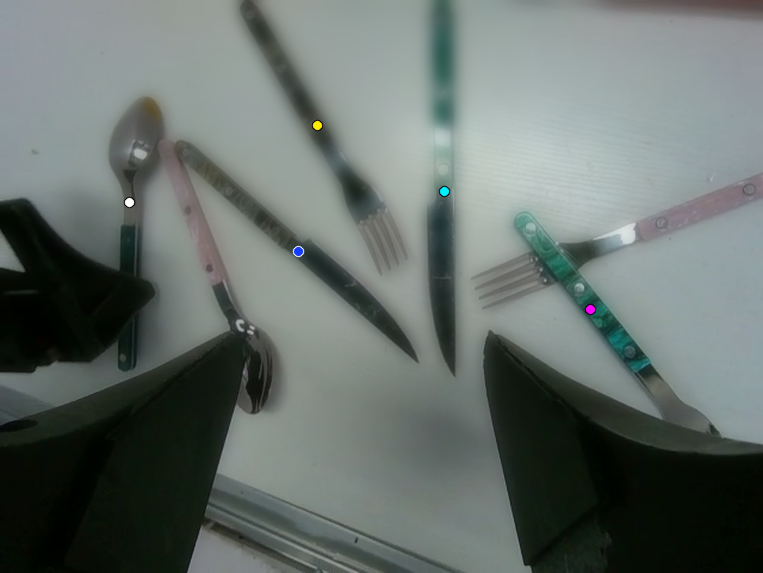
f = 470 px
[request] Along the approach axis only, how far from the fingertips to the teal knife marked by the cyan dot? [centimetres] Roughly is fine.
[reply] Approx. 16 cm.
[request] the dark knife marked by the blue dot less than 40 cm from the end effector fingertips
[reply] Yes.
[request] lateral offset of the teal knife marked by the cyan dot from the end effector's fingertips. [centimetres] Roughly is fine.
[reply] Right: 4 cm.
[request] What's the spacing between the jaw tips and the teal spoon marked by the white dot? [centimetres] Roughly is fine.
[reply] Approx. 29 cm.
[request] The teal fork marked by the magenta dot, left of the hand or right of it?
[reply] Right.
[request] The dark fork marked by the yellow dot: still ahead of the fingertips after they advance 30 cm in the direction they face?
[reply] No.
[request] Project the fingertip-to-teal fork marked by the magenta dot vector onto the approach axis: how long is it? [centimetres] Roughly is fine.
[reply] Approx. 9 cm.
